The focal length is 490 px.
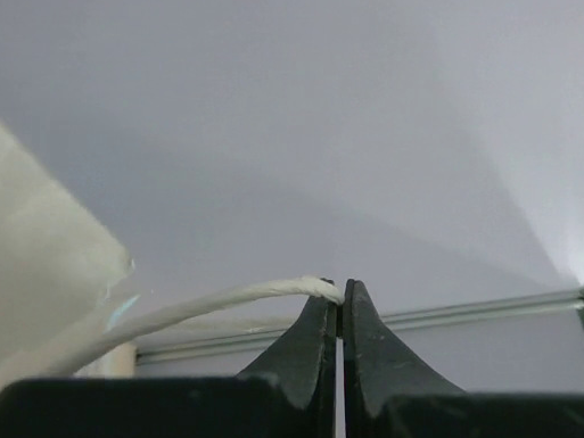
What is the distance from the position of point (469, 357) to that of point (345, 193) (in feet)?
1.977

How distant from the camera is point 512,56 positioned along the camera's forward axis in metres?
0.390

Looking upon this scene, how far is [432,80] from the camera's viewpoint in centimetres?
40.9

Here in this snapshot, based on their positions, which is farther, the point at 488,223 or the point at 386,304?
the point at 386,304

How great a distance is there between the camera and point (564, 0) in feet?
1.127

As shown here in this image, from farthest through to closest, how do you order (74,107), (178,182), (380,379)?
(178,182) > (74,107) > (380,379)

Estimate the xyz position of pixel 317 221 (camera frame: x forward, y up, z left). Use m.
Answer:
(0.620, -0.003, -0.033)

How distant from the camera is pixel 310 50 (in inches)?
14.55

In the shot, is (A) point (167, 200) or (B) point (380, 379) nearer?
(B) point (380, 379)

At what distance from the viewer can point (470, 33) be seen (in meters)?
0.366

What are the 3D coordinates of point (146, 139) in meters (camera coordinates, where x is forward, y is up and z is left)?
(0.443, 0.069, 0.126)

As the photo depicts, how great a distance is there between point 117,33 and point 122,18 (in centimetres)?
1.3

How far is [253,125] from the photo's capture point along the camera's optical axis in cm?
43.9

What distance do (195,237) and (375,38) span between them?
1.171ft

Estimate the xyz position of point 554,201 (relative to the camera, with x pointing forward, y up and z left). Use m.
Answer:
(0.638, 0.024, -0.359)

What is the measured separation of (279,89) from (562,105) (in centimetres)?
27.9

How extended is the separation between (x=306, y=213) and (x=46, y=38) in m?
0.336

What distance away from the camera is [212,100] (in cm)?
40.6

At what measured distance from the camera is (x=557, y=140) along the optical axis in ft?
1.668

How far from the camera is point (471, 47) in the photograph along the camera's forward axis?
1.240ft

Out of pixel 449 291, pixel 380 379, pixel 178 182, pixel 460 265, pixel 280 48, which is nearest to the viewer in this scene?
pixel 380 379

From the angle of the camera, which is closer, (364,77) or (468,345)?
(364,77)

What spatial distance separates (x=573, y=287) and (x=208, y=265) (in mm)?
774
